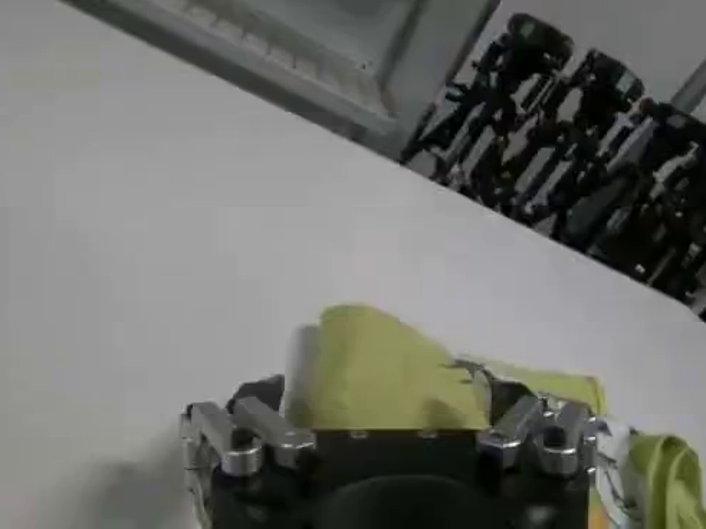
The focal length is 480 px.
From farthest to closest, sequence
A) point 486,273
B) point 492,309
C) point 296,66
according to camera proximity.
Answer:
point 296,66, point 486,273, point 492,309

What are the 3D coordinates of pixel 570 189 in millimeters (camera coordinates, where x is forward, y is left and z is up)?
(1432, -658, 228)

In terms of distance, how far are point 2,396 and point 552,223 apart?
5.131ft

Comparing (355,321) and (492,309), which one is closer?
(355,321)

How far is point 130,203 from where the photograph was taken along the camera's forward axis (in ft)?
0.95

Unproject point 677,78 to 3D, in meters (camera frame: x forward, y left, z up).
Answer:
(1.674, -1.155, 0.661)

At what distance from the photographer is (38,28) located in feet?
1.37

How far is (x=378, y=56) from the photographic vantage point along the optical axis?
1301 mm

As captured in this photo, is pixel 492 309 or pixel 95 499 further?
pixel 492 309

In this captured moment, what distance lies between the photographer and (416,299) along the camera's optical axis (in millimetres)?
368

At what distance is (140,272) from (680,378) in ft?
1.85

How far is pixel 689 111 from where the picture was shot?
5.615 ft

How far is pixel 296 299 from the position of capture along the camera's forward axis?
0.30 meters

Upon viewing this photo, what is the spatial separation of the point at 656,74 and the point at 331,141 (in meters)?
1.63

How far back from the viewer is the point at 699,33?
1.59 m

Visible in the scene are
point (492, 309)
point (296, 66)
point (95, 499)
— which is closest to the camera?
point (95, 499)

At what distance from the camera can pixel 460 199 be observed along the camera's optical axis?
63.6cm

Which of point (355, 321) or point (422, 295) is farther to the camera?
point (422, 295)

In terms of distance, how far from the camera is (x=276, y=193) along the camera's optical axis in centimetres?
39.3

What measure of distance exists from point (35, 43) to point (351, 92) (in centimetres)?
74.7

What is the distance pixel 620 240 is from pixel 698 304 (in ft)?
1.14

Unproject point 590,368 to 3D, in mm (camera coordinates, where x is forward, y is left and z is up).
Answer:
(424, -214, -94)

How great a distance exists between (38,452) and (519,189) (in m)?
1.36
